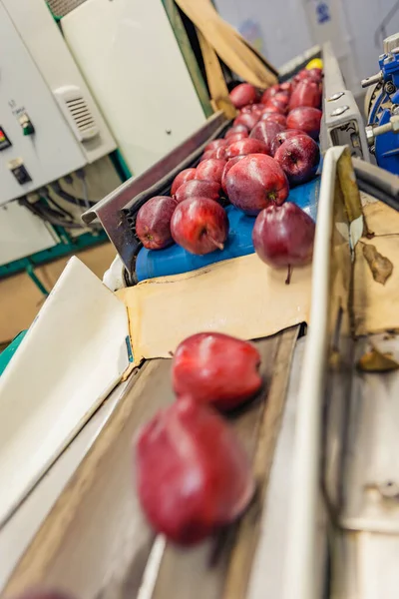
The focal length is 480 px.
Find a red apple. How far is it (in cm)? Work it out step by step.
Pixel: (191, 472)
Edge pixels: (182, 398), (199, 540)
Size in the image = √((199 − 182)² + (540 − 398)²) = 143 px
Physical size ≈ 8.5 cm
Depth = focal length × physical size ÷ size in the image = 480 × 8.5 ÷ 143 = 28.5 cm
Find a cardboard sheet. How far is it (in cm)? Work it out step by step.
Pixel: (214, 304)
Edge pixels: (129, 318), (310, 285)
Size in the image = √((310 − 129)² + (318 − 285)²) = 184 px
Physical size ≈ 18.7 cm
Depth = focal length × physical size ÷ size in the image = 480 × 18.7 ÷ 184 = 48.8 cm
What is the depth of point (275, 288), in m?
0.449
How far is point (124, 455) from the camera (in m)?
0.374
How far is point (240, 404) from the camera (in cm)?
36.0
